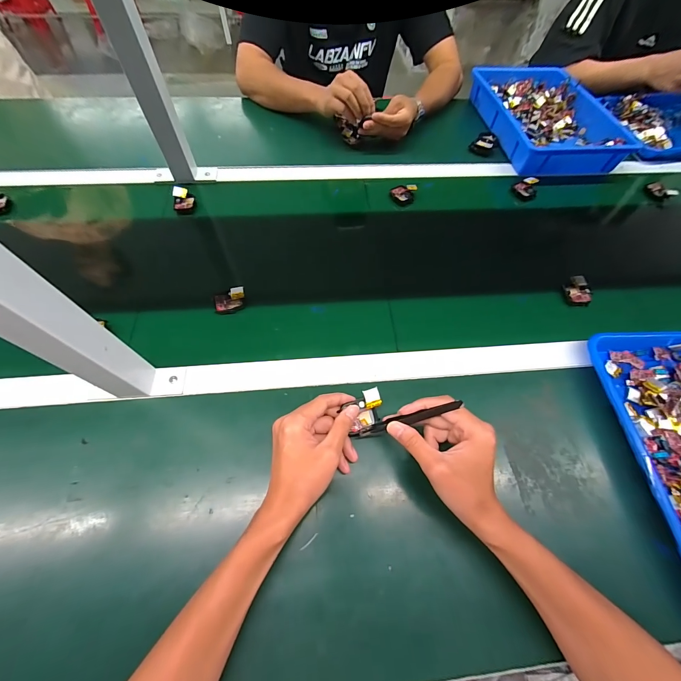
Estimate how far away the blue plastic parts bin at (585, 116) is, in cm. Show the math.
Edge pixels: (473, 70), (639, 147)
Physical size across the line of sight ≈ 43.4 cm
Size in the image = sqrt((639 - 473)^2 + (147 - 70)^2) = 183 px
Focal length ≈ 310 px
Distance = focal length * physical size / size in the image = 310 * 43.4 / 183 = 73.5 cm
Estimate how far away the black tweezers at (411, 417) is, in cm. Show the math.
Edge pixels: (369, 429), (461, 406)
Physical size across the line of sight ≈ 10.2 cm
Size in the image = sqrt((461 - 369)^2 + (429 - 406)^2) = 95 px
Distance = focal length * physical size / size in the image = 310 * 10.2 / 95 = 33.3 cm
